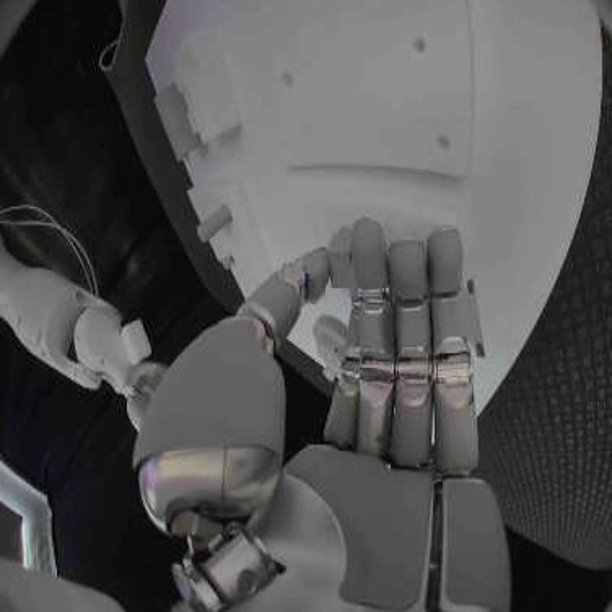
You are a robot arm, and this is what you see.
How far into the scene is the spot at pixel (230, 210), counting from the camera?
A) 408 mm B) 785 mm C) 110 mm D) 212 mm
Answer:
D)
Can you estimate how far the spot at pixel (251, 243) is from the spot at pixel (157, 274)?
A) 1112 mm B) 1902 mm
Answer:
A)
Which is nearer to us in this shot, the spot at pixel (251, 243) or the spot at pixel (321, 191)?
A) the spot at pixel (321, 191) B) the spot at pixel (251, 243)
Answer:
A)
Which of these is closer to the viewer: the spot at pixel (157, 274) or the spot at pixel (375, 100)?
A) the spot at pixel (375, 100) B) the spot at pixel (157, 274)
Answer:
A)
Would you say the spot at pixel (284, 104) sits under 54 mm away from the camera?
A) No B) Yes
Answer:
A)
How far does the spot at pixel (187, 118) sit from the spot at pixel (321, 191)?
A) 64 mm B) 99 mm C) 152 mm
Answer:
C)
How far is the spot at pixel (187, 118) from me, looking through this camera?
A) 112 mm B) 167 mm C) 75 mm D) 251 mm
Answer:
B)
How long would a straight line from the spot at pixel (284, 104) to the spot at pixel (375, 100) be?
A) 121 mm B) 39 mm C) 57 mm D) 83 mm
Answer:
C)
